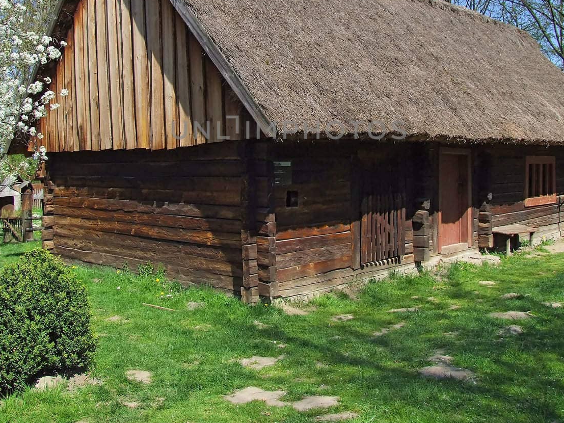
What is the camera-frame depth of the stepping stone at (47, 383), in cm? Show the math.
Edges: (34, 386), (65, 379)
Actual size across the view ≈ 26.7 cm
Size in the image = √((65 − 34)² + (386 − 379)²) = 32 px
Focal length ≈ 620 px
Depth = focal length × actual size ÷ size in the image = 620 × 26.7 ÷ 32 = 517.3 cm
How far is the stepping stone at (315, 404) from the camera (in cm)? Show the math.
Edges: (292, 405), (338, 399)
Actual size across the view ≈ 37.4 cm
Size in the image = √((338 − 292)² + (405 − 399)²) = 46 px
Depth = focal length × actual size ÷ size in the image = 620 × 37.4 ÷ 46 = 504.1 cm
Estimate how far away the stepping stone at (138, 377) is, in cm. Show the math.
Edges: (125, 372), (151, 378)
Actual size across the view ≈ 24.5 cm
Size in the image = √((151 − 125)² + (378 − 372)²) = 27 px
Depth = focal length × actual size ÷ size in the image = 620 × 24.5 ÷ 27 = 562.6 cm
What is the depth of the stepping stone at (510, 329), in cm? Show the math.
Edges: (497, 331), (523, 331)
Actual size across the view ≈ 28.9 cm
Size in the image = 523 − 497 = 26 px
Depth = focal length × actual size ÷ size in the image = 620 × 28.9 ÷ 26 = 689.2 cm
